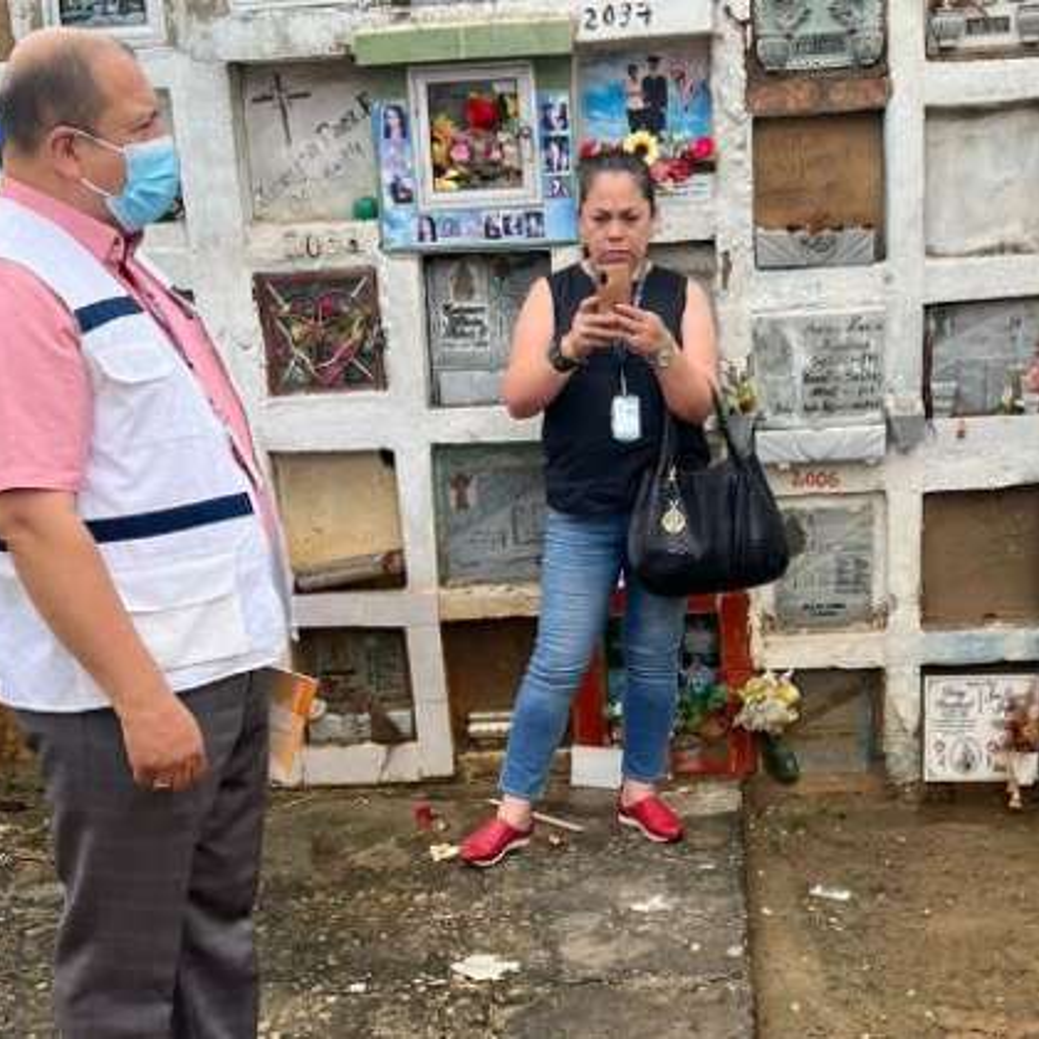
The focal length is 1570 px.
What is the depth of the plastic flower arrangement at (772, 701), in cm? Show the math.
Edges: (738, 701), (801, 701)
Actual span ≈ 16.2 cm
Apparent span = 801 - 738 = 63 px
Depth = focal length · actual span / apparent span = 1570 · 16.2 / 63 = 403.7 cm
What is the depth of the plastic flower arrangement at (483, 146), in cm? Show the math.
Edges: (477, 88), (477, 191)
Actual span ≈ 24.8 cm
Apparent span = 191 - 88 = 103 px
Depth = focal length · actual span / apparent span = 1570 · 24.8 / 103 = 378.0 cm
